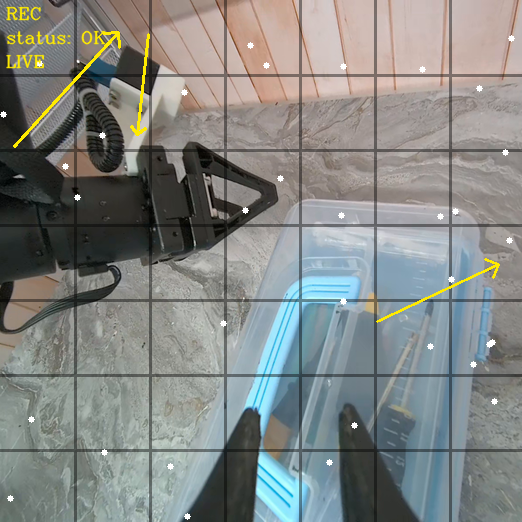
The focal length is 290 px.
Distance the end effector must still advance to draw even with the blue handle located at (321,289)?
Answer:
Approx. 10.5cm.
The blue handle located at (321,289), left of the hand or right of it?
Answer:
Right.
